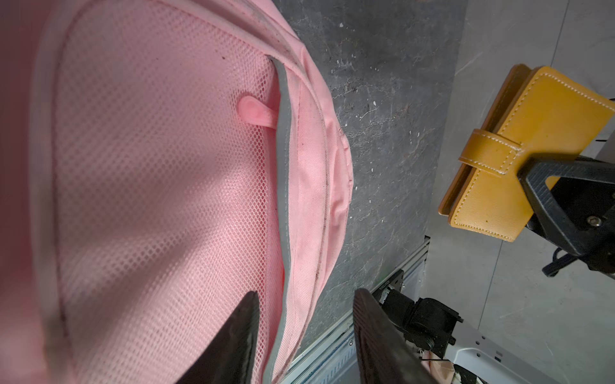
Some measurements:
The forward distance from the fingertips along the tool axis to the yellow notebook at (539, 139) is 80 millimetres.
Pointing the fingers straight at the yellow notebook at (539, 139) calls for a shift of 160 millimetres right and 47 millimetres up.
